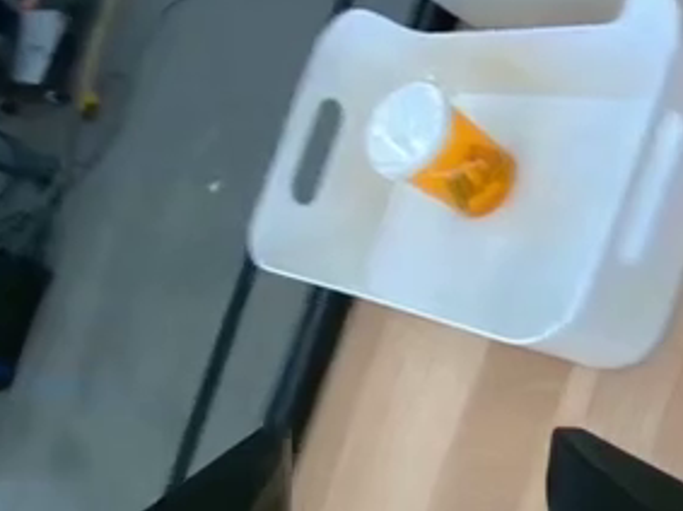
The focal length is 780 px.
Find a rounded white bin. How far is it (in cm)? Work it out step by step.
Pixel: (551, 275)
Edges: (449, 322), (538, 30)
Apparent span = sqrt((538 - 449)^2 + (322 - 30)^2) = 305 px
True span ≈ 14.4 cm
Distance = focal length * true span / apparent span = 780 * 14.4 / 305 = 36.8 cm
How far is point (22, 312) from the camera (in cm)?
274.5
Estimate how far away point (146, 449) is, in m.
2.137
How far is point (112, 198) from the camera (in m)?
2.690
